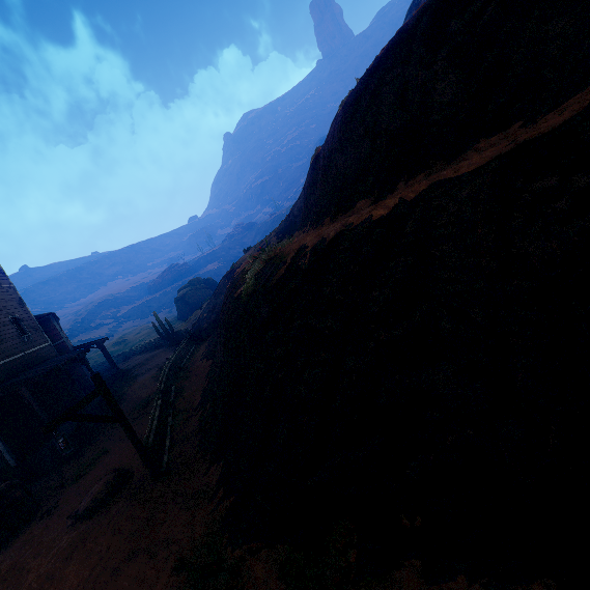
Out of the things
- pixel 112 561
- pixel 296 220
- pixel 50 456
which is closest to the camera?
pixel 112 561

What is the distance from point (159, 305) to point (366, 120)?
3080 inches

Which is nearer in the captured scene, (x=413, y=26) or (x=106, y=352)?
(x=413, y=26)

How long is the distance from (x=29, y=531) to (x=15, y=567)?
1561 mm

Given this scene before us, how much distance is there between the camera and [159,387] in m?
13.3

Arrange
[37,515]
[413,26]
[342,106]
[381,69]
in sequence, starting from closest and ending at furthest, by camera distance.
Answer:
[413,26]
[381,69]
[342,106]
[37,515]

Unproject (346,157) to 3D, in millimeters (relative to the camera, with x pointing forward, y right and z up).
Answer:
(8008, 1245, 3351)

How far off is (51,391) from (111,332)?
192ft

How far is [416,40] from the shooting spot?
651 centimetres

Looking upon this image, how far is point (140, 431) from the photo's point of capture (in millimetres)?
12786

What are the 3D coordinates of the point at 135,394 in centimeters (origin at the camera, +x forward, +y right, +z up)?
(1910, -924, -573)

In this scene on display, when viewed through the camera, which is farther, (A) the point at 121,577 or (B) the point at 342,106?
(B) the point at 342,106

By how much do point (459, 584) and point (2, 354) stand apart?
65.5 feet

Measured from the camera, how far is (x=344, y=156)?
8.10m

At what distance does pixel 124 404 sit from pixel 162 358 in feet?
24.9

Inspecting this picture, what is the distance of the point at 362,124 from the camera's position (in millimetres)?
7554

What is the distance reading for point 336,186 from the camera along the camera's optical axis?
325 inches

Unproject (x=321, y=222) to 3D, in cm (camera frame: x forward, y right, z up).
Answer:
(834, 67, 184)

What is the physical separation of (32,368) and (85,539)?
12333mm

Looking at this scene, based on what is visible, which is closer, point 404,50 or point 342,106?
point 404,50

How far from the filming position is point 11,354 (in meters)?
16.4

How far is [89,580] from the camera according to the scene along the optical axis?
6.11 metres

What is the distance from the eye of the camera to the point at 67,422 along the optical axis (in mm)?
16192
